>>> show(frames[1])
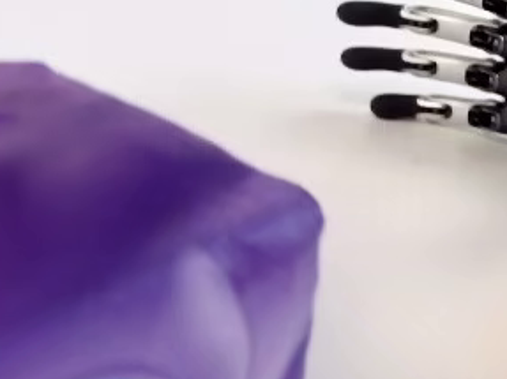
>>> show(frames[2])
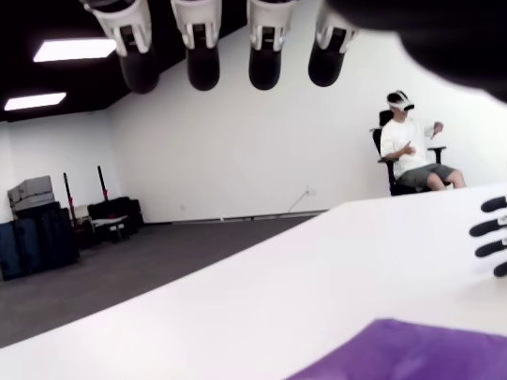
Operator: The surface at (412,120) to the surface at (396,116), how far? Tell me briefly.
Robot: Roughly 19 cm in a straight line.
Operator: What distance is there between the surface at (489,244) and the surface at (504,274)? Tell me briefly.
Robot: ~3 cm
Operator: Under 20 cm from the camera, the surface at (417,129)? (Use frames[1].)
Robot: No.
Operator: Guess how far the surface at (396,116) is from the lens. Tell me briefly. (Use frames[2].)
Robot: Approximately 323 cm.
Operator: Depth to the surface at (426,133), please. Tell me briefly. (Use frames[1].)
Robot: The camera is 36 cm from the surface at (426,133).
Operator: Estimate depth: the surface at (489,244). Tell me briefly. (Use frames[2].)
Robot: The depth is 29 cm.
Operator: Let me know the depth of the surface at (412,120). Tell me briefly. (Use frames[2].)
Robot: I'd say 328 cm.
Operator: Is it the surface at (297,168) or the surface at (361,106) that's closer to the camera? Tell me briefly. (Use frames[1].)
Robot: The surface at (297,168) is nearer.
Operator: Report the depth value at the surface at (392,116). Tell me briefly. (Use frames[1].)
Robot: Approximately 35 cm.
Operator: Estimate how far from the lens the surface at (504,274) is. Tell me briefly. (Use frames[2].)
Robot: Close to 28 cm.
